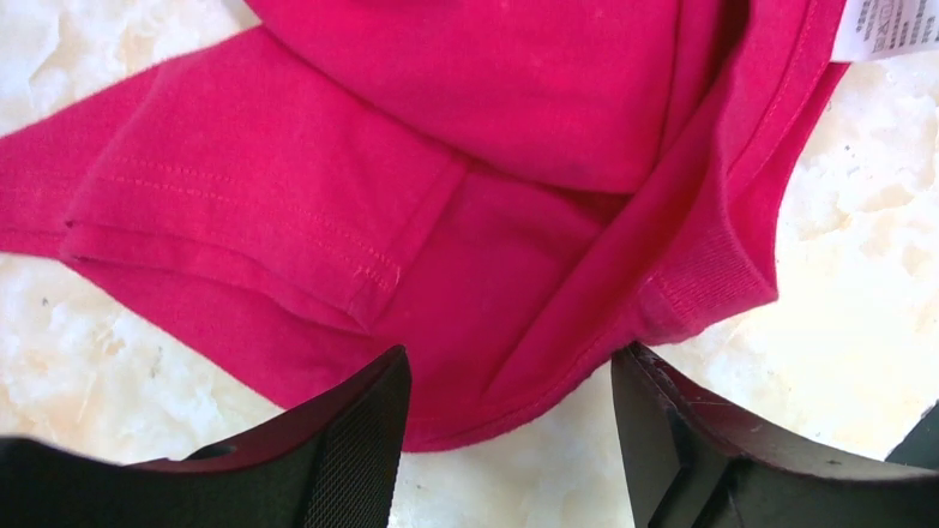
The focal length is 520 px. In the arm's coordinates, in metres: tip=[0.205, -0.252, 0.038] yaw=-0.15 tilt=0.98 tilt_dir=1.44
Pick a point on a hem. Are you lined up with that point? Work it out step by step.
Hem: at (531, 403)
Where the gripper would land if it went straight down: (517, 354)
Gap right in the picture ≈ 0.004 m
Gap up in the picture ≈ -0.015 m
Picture right, in the arm's axes = (cos(yaw), sin(yaw)) = (cos(-0.15), sin(-0.15)) = (0.989, -0.149)
Picture up, in the arm's axes = (-sin(yaw), cos(yaw)) = (0.149, 0.989)
Move = gap right * picture right + gap up * picture up = 0.004 * (0.989, -0.149) + (-0.015) * (0.149, 0.989) = (0.002, -0.015) m
Target = tip + move = (0.205, -0.252) + (0.002, -0.015) = (0.207, -0.267) m
Length of the move = sqrt(0.002^2 + (-0.015)^2) = 0.015 m
Lined up (within 0.02 m)? 0.015 < 0.02, so yes
